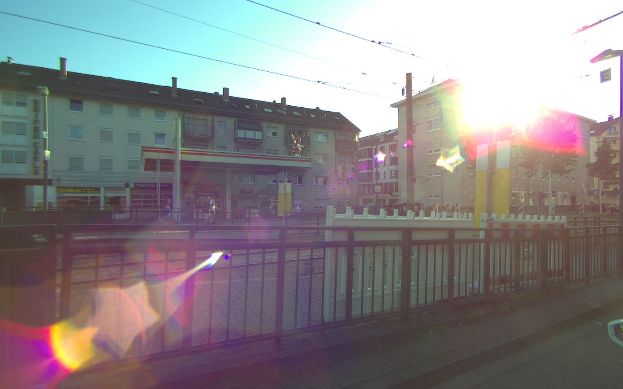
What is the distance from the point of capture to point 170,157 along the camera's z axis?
24.6 meters

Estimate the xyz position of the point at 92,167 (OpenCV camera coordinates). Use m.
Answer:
(-22.07, -2.83, 31.85)

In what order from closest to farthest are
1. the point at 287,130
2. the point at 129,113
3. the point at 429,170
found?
1. the point at 129,113
2. the point at 429,170
3. the point at 287,130

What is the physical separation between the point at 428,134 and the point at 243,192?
2400 cm

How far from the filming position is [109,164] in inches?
1286

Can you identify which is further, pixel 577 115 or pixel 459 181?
pixel 577 115

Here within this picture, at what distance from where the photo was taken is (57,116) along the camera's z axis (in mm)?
30579

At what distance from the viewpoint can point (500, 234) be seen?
4.42 metres

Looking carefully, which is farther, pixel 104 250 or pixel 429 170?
pixel 429 170

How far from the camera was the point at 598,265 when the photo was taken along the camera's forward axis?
5.82 meters

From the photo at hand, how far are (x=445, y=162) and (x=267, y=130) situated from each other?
23.8 meters

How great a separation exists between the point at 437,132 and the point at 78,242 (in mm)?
37999

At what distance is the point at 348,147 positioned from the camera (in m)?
45.4

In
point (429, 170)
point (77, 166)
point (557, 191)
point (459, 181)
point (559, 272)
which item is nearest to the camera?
point (559, 272)

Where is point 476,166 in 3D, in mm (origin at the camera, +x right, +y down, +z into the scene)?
(2515, -452, 4951)

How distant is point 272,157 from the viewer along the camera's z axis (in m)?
26.4

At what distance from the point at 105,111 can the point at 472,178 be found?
37188 mm

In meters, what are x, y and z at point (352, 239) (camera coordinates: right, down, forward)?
(0.36, 0.38, 2.99)

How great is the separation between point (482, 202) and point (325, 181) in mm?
40357

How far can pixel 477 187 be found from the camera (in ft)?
16.4

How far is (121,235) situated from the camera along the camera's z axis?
9385 millimetres

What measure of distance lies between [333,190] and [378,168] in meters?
37.0

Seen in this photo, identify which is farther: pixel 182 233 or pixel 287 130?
pixel 287 130
